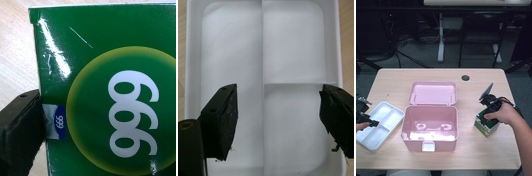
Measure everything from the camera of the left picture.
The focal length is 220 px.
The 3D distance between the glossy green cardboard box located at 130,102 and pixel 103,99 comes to 0.9 cm.
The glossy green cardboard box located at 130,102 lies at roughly 7.5 cm from the camera.
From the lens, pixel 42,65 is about 7.6 cm away.
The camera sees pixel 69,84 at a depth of 7.6 cm.
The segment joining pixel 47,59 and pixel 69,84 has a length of 1.1 cm.
